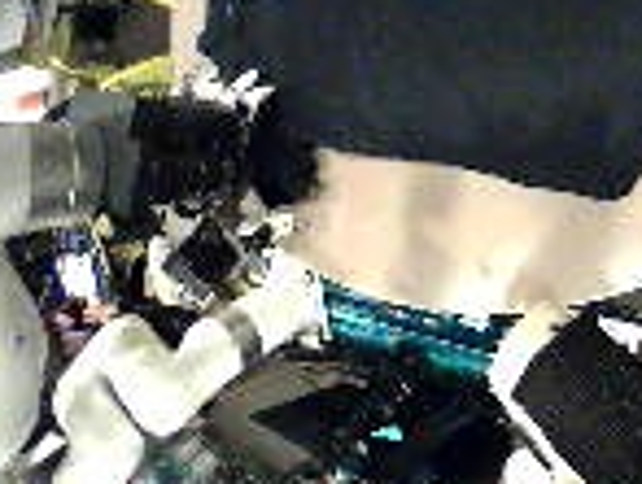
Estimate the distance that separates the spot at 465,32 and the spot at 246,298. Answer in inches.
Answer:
17.9 in
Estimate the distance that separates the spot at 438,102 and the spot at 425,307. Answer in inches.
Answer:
8.5 in
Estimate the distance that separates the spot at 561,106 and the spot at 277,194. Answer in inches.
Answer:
13.5 in
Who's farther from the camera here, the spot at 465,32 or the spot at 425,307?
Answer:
The spot at 425,307 is further away.
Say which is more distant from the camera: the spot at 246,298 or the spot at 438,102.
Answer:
My answer is the spot at 246,298.
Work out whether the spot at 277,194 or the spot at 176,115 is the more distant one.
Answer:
Probably the spot at 277,194.
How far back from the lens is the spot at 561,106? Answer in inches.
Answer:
Approximately 8.0 in.
